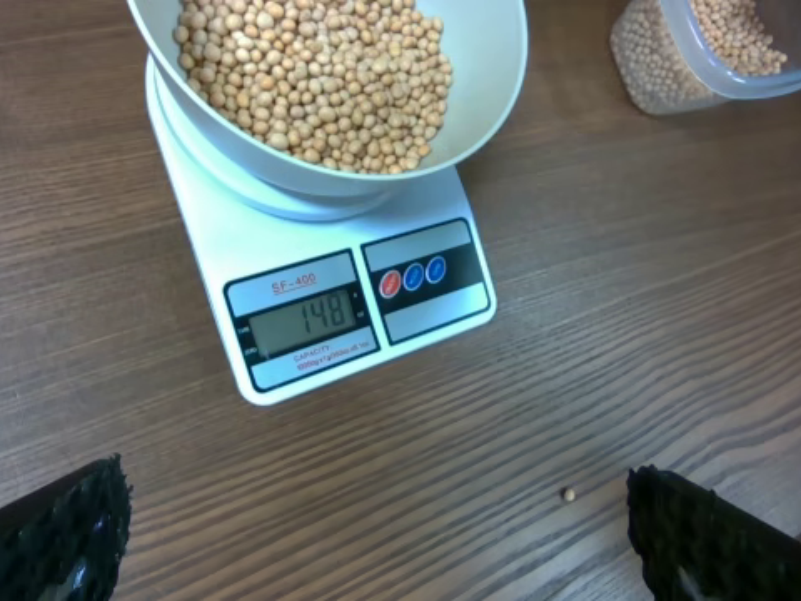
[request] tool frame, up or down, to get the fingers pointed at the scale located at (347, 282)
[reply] down
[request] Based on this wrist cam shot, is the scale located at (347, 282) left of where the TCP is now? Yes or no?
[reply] yes
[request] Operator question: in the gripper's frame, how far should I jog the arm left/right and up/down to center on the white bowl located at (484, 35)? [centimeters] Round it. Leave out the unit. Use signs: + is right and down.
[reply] [4, -7]
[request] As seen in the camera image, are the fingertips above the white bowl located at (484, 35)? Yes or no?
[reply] no
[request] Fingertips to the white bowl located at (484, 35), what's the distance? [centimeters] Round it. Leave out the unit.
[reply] 24
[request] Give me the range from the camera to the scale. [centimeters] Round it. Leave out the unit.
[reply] 28
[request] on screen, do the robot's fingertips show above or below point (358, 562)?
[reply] above
